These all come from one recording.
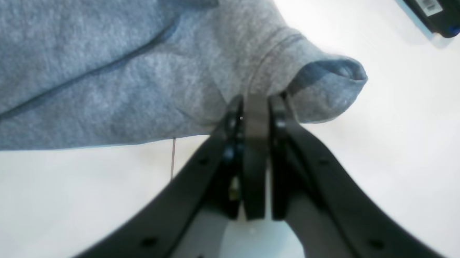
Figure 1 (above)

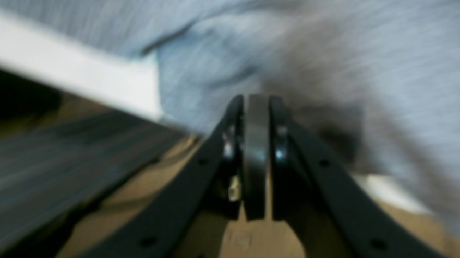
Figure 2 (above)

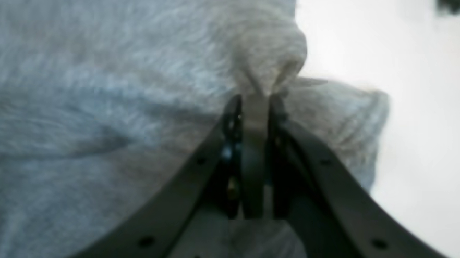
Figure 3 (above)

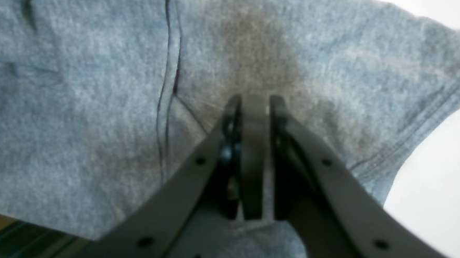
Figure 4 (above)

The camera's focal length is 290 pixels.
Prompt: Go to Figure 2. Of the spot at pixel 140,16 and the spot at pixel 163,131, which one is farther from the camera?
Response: The spot at pixel 163,131.

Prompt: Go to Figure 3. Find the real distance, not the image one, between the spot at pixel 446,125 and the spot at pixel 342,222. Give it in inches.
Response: 7.3 in.

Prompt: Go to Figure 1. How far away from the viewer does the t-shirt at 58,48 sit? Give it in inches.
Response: 7.9 in.

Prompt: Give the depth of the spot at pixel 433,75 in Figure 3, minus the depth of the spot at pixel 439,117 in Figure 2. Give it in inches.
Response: 2.3 in.

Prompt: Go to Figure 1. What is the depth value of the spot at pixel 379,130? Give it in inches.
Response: 8.9 in.

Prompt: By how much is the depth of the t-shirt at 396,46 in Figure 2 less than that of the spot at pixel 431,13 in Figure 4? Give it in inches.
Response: 1.6 in.

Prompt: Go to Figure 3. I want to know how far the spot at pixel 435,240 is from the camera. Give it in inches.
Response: 7.8 in.

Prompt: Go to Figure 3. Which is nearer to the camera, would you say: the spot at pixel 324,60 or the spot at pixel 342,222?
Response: The spot at pixel 342,222.

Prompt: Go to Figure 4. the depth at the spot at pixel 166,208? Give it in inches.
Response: 2.7 in.

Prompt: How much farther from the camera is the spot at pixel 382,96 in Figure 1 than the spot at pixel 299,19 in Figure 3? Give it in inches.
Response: 1.5 in.

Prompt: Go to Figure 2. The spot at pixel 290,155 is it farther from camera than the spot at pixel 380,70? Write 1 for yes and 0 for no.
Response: 0

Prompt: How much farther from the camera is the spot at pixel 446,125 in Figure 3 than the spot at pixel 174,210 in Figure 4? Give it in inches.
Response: 4.7 in.

